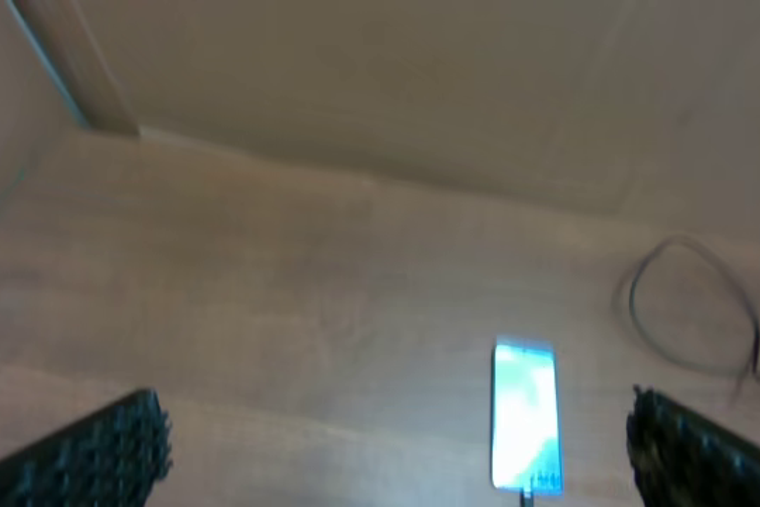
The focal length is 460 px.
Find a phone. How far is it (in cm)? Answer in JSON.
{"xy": [527, 442], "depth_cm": 50.5}
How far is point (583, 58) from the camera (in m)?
0.520
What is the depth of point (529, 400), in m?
0.530
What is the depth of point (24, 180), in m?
0.657
